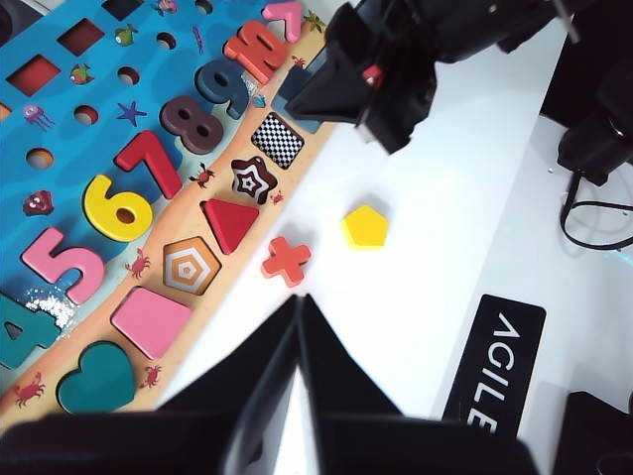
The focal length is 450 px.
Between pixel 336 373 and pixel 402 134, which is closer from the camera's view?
pixel 336 373

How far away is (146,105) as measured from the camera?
1.116ft

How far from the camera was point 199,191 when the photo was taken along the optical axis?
34.7 centimetres

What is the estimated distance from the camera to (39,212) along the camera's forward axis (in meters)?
0.287

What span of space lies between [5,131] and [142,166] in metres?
0.083

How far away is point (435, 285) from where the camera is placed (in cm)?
41.9

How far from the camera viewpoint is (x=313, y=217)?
38.9cm

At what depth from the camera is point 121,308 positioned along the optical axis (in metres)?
0.295

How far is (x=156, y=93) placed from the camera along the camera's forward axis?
1.138ft

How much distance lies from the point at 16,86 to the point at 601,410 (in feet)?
1.814

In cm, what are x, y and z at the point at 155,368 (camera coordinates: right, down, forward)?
(-10.6, 8.6, 30.0)

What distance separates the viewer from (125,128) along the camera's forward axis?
12.92 inches

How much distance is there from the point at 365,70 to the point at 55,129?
22.8 cm

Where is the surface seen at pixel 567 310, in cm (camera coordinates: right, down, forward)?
(26.8, 7.9, 47.9)

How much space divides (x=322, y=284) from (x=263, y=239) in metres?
0.061

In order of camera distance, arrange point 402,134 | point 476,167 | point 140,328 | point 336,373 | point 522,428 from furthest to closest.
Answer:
point 476,167, point 522,428, point 140,328, point 402,134, point 336,373

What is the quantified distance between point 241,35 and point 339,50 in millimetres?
240

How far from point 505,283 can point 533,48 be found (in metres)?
0.334

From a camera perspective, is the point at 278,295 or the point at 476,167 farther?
the point at 476,167

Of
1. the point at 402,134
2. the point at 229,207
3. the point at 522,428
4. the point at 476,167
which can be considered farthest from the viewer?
the point at 476,167

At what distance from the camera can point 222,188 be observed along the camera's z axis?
14.05 inches

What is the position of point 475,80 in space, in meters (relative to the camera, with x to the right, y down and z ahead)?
(0.187, -0.184, 0.528)

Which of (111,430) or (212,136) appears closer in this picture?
(111,430)
